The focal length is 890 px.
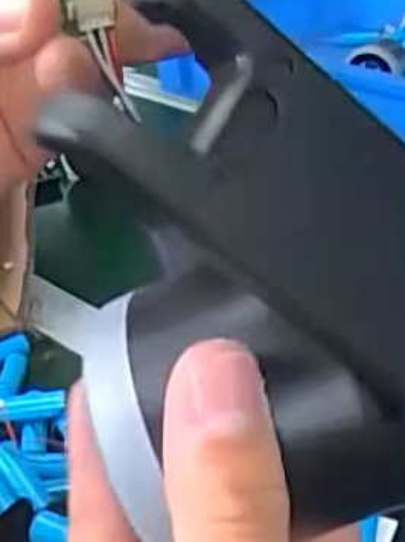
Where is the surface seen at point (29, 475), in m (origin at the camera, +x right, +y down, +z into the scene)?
(-0.086, 0.101, 0.453)

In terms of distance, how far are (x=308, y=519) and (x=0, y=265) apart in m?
0.44

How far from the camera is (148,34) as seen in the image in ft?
0.54

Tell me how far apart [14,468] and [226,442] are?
12.95 inches

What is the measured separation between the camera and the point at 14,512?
0.40 m

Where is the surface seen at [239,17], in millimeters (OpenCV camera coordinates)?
(6, -40, 138)

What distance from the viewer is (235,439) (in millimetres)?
144

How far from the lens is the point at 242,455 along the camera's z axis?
0.470ft

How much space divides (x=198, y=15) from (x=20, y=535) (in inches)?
11.84

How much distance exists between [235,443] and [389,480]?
42 mm

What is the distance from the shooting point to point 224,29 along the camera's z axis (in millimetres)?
140

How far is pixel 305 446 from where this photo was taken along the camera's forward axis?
170 mm

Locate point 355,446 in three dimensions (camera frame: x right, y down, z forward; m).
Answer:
(0.028, 0.032, 0.168)

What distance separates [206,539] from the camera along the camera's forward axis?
5.55 inches

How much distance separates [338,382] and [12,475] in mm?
323

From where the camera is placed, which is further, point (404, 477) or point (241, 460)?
point (404, 477)

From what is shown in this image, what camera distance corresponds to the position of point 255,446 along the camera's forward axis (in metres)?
0.14

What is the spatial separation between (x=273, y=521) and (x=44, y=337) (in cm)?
44.8

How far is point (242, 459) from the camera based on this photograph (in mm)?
143
